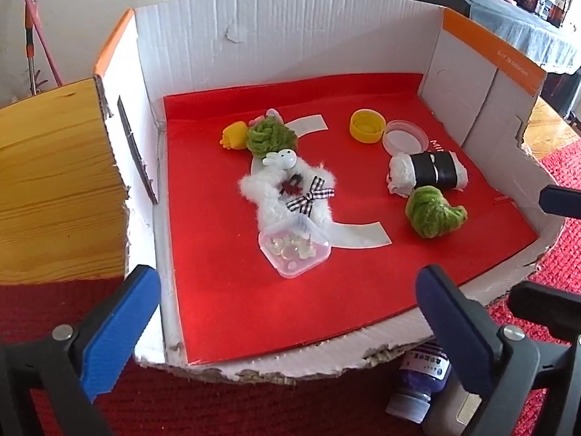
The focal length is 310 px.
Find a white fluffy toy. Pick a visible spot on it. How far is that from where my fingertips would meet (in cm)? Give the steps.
Where the fingertips would meet: pixel (287, 257), depth ≈ 13.1 cm
White fluffy toy: pixel (268, 186), depth ≈ 20.0 cm
Ahead = object depth - fingertip depth = 20.0 - 13.1 = 6.9 cm
Right of the fingertips ≈ -1.2 cm
Down from the fingertips ≈ -2.8 cm
Distance = √(ahead² + right² + down²) = √(6.9² + (-1.2)² + (-2.8)²) = 7.5 cm
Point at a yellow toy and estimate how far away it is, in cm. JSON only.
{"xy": [234, 134], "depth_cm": 22.8}
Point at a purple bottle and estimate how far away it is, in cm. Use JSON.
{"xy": [426, 369], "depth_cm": 11.8}
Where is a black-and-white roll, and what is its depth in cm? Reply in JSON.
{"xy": [442, 171], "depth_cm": 21.0}
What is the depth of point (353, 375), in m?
0.14
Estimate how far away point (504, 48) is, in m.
0.19
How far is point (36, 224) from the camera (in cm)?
18.3
